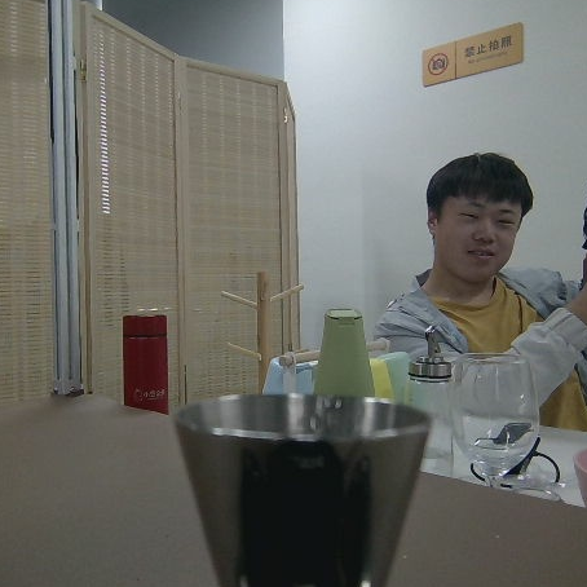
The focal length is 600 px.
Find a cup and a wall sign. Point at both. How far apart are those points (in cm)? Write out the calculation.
Cup: pixel (301, 479), depth ≈ 20.9 cm
Wall sign: pixel (491, 49), depth ≈ 229.9 cm
Offset in the image plane ≈ 139.9 cm
Depth offset = 229.9 − 20.9 = 209.0 cm
Total distance = √(offset in the image plane² + depth offset²) = √(139.9² + 209.0²) = 251.5 cm
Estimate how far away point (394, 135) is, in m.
2.579
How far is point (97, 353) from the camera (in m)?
1.490
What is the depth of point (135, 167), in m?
1.606
